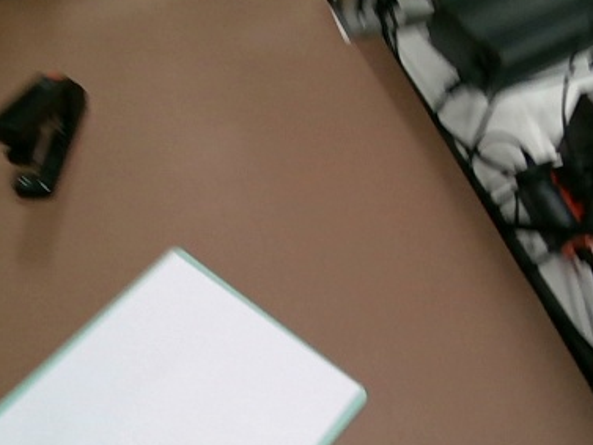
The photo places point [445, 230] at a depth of 57.7 cm.
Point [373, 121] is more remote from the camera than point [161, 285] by 12.2 cm.
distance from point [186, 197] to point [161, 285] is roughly 10.1 cm
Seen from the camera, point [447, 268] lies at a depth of 55.3 cm.
